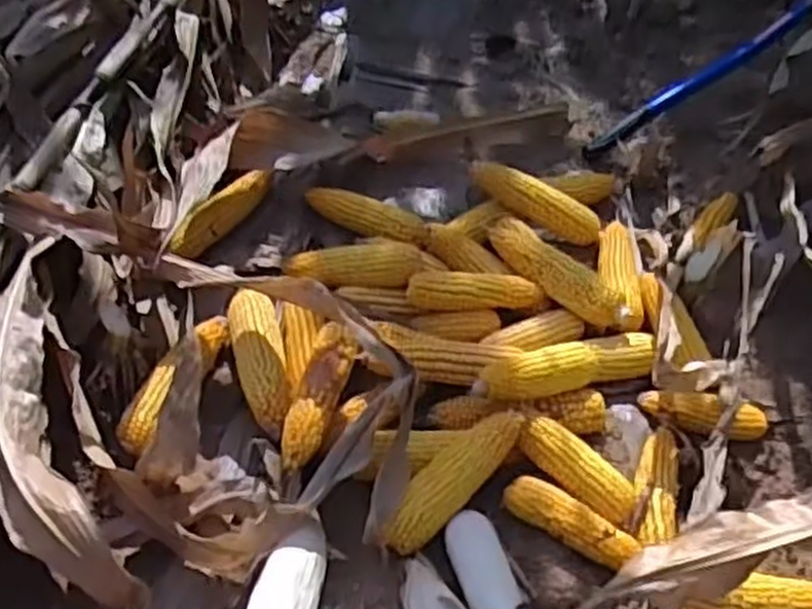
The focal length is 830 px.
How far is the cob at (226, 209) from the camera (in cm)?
112.8
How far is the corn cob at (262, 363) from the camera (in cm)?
95.2
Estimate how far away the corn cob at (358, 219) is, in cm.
112.4
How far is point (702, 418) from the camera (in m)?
0.958
